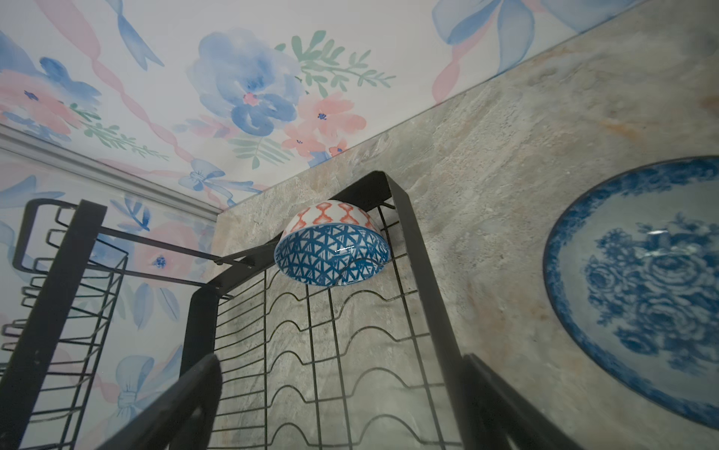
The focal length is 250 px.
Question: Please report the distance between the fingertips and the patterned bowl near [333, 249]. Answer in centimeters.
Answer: 19.3 cm.

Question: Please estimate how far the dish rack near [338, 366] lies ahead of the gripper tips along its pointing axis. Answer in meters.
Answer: 0.128 m.

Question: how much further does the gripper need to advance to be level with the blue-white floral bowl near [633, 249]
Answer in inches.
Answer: 3.0 in.

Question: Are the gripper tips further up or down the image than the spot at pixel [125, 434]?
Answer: Up.

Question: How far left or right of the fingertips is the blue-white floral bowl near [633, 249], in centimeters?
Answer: 19.3 cm to the right.

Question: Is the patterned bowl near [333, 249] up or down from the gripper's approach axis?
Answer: Down.

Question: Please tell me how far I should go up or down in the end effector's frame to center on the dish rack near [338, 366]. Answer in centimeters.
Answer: 17.7 cm down.

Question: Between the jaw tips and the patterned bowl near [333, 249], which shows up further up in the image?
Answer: The patterned bowl near [333, 249].

